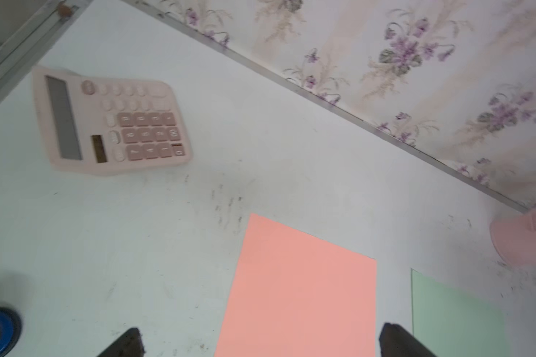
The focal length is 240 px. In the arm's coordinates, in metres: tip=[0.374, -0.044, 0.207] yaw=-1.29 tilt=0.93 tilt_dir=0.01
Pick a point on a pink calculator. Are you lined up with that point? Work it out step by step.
Pink calculator: at (110, 123)
Spot straight below the gripper: (204, 321)
Offset right in the picture ≈ -0.129 m
Offset up in the picture ≈ 0.198 m
Picture right, in the arm's axes = (cos(yaw), sin(yaw)) = (cos(-1.29), sin(-1.29)) = (0.277, -0.961)
Picture up, in the arm's axes = (-sin(yaw), cos(yaw)) = (0.961, 0.277)
Move = offset right · picture right + offset up · picture up = -0.129 · (0.277, -0.961) + 0.198 · (0.961, 0.277) = (0.155, 0.179) m
Goal = tip + move = (0.374, -0.044) + (0.155, 0.179) = (0.529, 0.135) m
Length of the move = √(0.155² + 0.179²) = 0.237 m
Lined up (within 0.02 m)? 0.237 ≥ 0.02, so no
